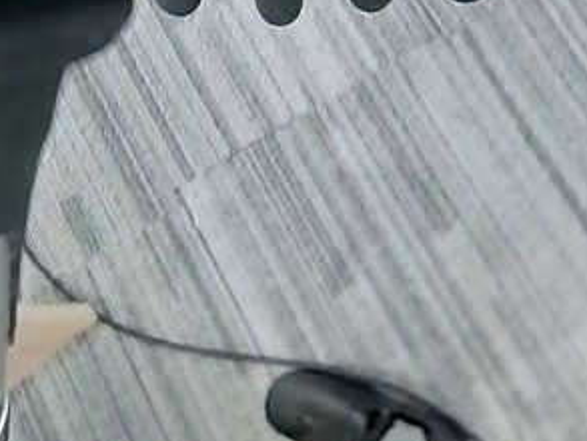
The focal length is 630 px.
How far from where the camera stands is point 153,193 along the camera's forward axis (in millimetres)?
645

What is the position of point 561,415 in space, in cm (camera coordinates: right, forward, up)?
(23.2, 59.5, -16.7)

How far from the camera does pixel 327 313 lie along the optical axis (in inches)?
24.37

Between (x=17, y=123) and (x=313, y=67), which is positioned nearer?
(x=17, y=123)

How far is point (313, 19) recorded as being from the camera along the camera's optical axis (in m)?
0.642

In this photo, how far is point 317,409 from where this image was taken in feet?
1.939

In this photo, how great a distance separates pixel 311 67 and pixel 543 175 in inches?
9.63

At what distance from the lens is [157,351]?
0.633 metres

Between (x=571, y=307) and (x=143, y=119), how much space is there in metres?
0.449

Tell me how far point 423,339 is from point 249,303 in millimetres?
166

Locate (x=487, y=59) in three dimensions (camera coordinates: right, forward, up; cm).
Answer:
(19.0, 62.1, 15.9)

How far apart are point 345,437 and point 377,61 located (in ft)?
1.162

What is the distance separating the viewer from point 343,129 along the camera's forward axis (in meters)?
0.629

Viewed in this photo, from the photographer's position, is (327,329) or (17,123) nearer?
(17,123)

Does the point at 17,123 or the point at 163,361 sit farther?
the point at 163,361

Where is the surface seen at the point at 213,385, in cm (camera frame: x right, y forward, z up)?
(-7.8, 62.6, -15.7)

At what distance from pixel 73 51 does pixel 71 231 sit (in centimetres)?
62.7

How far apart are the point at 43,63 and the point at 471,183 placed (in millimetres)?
588

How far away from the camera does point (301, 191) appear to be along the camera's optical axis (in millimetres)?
629

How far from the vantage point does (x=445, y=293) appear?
1.999 feet

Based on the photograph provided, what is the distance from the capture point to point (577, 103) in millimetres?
611
